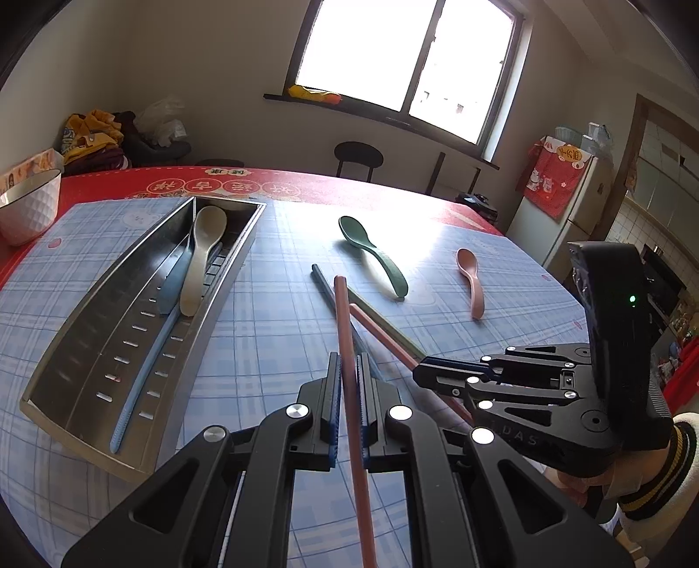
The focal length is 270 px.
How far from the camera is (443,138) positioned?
1378 millimetres

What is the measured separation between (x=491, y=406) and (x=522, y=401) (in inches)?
0.80

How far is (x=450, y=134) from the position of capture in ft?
4.704

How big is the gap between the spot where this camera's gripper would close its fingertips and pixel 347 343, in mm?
9

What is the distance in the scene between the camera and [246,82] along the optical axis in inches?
34.10

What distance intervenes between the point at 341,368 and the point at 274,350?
8.0cm

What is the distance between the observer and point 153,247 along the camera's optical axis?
19.6 centimetres

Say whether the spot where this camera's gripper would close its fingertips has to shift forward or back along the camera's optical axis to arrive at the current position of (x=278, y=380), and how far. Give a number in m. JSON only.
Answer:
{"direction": "forward", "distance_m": 0.034}

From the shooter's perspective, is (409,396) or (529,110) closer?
(409,396)

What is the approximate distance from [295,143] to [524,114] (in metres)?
1.617

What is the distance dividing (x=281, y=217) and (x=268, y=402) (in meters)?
0.271

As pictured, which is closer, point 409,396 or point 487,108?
point 409,396

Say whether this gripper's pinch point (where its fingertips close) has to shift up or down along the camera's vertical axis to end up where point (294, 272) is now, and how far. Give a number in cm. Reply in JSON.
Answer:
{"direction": "up", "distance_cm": 5.3}

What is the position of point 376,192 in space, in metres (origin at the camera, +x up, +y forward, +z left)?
(0.228, 0.590, -0.067)

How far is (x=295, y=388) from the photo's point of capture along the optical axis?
0.537ft

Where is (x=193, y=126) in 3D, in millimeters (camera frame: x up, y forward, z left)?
(744, 904, 696)

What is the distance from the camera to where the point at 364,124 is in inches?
46.08

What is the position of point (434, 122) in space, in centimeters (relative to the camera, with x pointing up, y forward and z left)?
(105.9, 139.6, -55.3)

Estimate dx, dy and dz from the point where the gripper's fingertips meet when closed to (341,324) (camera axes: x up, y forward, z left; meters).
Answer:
(0.017, 0.010, 0.003)

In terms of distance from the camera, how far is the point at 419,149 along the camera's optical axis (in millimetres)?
1344

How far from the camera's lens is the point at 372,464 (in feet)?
0.214

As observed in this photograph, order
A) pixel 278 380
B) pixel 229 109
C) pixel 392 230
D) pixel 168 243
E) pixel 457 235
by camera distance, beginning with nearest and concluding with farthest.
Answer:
pixel 278 380 → pixel 168 243 → pixel 392 230 → pixel 457 235 → pixel 229 109

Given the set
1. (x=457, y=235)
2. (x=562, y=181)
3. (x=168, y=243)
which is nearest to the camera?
(x=168, y=243)

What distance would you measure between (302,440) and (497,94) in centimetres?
216.4

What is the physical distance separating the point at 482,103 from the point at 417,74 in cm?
58.8

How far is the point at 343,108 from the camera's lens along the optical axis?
1.085m

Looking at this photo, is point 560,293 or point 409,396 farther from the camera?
point 560,293
